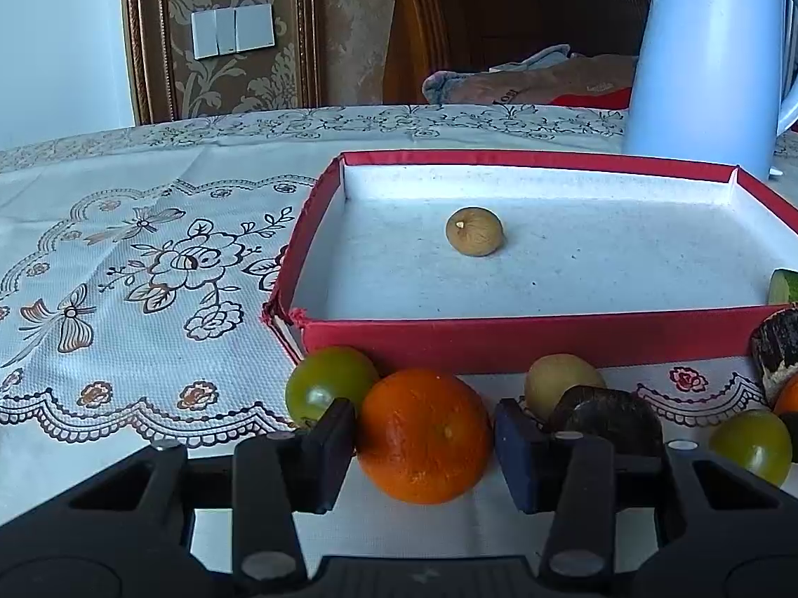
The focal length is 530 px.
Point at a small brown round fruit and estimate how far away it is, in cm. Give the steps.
Location: (476, 232)
Endpoints: (445, 231), (504, 231)
Span in pixels = 504 - 445 = 59 px
Physical span ≈ 3.3 cm
Distance from the camera = focal length × physical span / span in pixels = 530 × 3.3 / 59 = 29.6 cm
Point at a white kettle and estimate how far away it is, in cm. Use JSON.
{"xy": [718, 50], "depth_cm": 36.0}
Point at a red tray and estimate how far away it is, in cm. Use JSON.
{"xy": [570, 334], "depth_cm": 20.2}
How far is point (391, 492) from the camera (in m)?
0.15
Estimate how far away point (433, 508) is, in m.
0.16
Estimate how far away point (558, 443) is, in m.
0.10
